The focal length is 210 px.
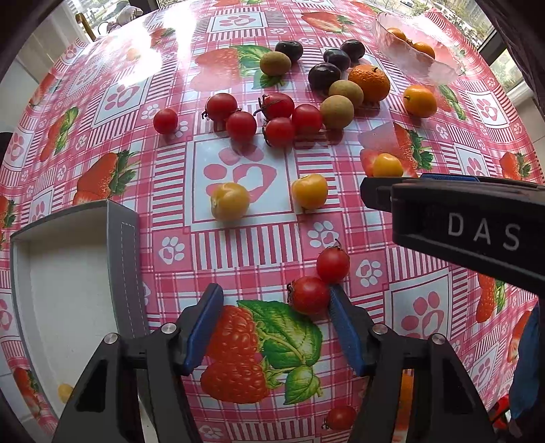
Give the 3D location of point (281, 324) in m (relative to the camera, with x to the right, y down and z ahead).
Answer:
(0.005, 0.057, 0.121)

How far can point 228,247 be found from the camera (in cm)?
12.7

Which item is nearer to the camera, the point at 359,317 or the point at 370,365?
the point at 370,365

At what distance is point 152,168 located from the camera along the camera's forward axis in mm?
133

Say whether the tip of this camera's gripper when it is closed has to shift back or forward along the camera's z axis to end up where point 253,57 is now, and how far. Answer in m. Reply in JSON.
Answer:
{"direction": "forward", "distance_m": 0.022}

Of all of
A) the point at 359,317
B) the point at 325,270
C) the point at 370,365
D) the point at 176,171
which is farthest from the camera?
the point at 176,171

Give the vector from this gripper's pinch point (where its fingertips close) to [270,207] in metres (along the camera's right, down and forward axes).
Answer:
(-0.002, -0.050, 0.001)

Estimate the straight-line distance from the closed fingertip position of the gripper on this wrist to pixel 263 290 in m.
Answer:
0.009

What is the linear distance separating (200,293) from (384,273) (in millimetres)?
122

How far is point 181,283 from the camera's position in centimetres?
12.3

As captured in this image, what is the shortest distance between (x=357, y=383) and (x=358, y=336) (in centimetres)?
8.3

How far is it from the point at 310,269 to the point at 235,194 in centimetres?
6.3

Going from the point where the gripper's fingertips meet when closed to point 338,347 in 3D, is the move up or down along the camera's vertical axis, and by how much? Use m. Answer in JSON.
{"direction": "down", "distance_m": 0.041}

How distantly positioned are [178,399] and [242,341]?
0.258 ft

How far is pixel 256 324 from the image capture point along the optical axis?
121mm

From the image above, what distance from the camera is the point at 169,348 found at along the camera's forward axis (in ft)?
0.210

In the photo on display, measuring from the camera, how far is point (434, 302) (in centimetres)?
12.4

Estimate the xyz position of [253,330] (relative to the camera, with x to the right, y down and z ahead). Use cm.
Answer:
(-1.3, 6.0, 12.0)

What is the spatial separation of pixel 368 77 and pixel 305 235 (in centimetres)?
13.7

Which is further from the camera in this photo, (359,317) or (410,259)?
(410,259)

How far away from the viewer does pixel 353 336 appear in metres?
0.076

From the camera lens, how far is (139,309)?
0.109 m

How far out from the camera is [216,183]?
5.24 inches

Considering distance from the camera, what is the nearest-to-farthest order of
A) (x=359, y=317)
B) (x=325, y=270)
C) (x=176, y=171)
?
(x=359, y=317), (x=325, y=270), (x=176, y=171)

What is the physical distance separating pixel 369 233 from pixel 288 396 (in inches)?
4.96

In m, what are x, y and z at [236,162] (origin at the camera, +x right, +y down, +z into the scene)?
(-0.026, -0.047, 0.136)
